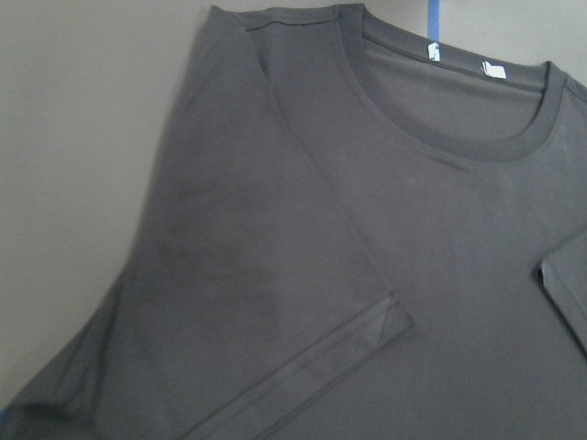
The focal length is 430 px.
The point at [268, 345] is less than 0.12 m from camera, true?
nope
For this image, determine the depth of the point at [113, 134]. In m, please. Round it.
approx. 0.25 m
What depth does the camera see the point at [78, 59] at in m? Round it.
approx. 0.26 m
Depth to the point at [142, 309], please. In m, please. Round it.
approx. 0.23 m
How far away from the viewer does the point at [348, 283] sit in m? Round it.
approx. 0.26 m
